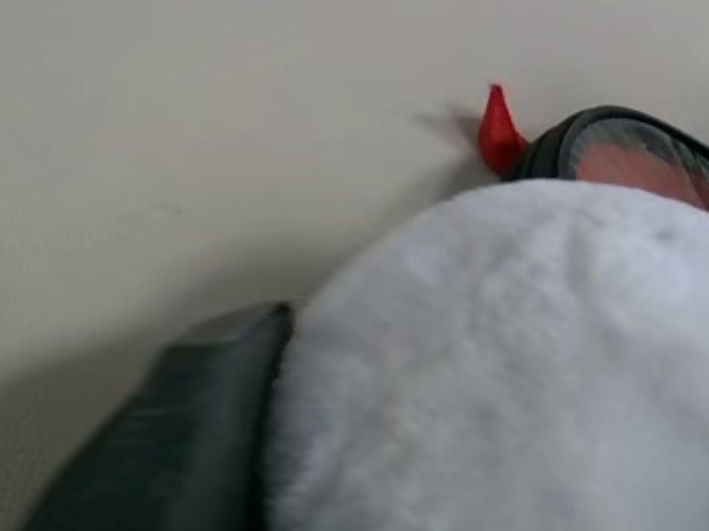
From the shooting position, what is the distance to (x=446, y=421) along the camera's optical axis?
75mm

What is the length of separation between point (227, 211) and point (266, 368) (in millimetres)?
74

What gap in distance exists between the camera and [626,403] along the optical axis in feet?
0.247

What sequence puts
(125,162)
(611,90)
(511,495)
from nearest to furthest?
(511,495)
(125,162)
(611,90)

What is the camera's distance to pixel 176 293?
0.140 m

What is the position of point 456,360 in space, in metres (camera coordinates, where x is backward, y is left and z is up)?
(-0.079, -0.010, -0.009)

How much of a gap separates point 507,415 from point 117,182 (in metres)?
0.100

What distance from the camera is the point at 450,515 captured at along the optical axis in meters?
0.071

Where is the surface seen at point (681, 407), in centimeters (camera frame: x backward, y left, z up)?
(-7.6, -3.2, -1.4)

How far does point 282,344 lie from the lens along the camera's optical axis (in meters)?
0.096

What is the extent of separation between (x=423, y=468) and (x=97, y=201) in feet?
0.308

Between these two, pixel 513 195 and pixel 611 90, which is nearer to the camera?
pixel 513 195

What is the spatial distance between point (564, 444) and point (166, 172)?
0.108m

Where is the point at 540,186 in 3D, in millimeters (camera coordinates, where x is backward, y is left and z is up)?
(-94, -22, 9)

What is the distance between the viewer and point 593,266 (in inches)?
3.25

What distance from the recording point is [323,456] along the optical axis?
78mm

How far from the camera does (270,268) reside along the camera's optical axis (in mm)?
153

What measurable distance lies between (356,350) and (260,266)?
2.78 inches

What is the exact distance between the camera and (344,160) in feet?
0.617

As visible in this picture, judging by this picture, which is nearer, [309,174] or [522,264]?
[522,264]

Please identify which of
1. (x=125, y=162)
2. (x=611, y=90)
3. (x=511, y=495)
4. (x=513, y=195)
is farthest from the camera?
(x=611, y=90)
